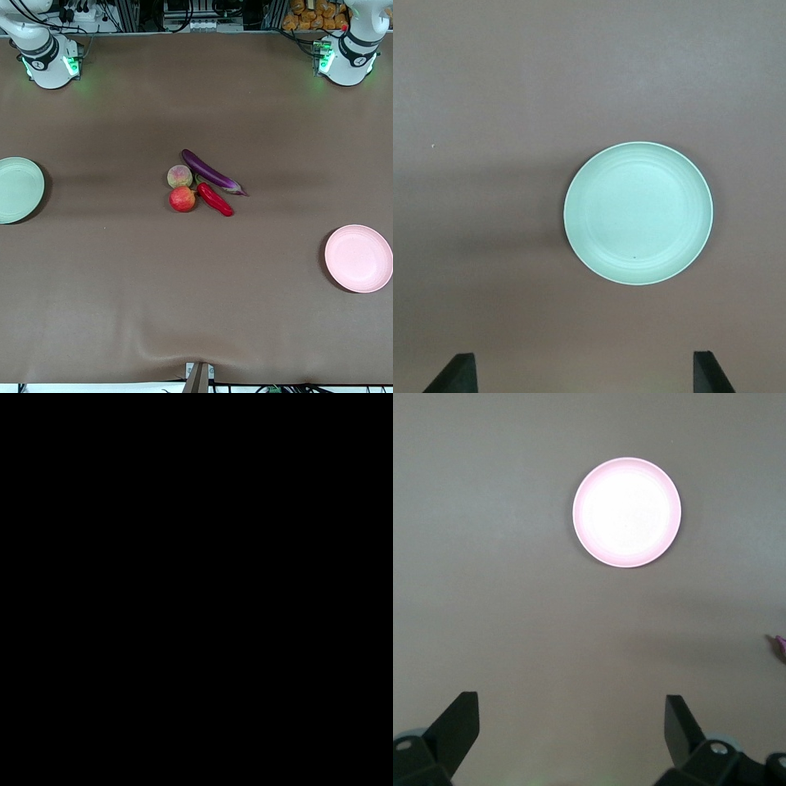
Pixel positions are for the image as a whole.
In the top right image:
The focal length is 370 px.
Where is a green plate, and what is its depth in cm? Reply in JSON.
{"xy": [637, 212], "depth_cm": 57.5}
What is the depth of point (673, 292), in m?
0.618
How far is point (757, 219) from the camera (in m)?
0.578
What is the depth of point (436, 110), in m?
0.541
